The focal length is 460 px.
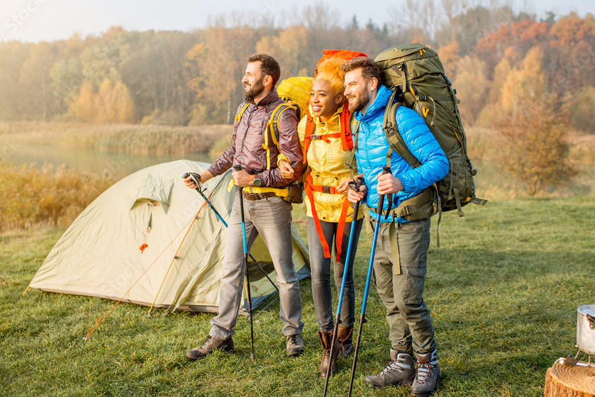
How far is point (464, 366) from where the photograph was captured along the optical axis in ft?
10.4

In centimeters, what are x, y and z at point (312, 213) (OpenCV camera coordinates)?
(9, 9, 296)

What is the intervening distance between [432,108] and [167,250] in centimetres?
291

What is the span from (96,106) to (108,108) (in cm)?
113

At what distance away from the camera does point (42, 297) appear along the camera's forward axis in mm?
4519

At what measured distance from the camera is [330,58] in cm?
290

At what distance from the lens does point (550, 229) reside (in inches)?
303

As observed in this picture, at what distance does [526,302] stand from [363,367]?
213 cm

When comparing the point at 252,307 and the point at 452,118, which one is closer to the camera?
the point at 452,118

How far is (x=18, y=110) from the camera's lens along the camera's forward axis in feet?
118

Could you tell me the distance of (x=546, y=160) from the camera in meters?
13.4

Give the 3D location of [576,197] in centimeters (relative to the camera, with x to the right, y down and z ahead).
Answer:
(703, -3, 1178)

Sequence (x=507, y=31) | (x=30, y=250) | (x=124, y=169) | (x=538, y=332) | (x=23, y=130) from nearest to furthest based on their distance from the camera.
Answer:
(x=538, y=332), (x=30, y=250), (x=124, y=169), (x=23, y=130), (x=507, y=31)

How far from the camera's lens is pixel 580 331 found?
2.20 metres

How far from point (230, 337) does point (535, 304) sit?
2.89 m

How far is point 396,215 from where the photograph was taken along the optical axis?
2.56 m

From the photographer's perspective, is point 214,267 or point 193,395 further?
point 214,267

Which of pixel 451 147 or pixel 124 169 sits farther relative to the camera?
pixel 124 169

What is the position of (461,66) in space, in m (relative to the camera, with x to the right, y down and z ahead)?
(13.60, -10.96, 38.21)

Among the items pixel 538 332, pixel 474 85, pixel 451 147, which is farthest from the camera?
pixel 474 85

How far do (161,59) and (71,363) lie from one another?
38242 mm

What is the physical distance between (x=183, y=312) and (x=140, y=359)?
873 mm

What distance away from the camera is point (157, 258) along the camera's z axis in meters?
4.38
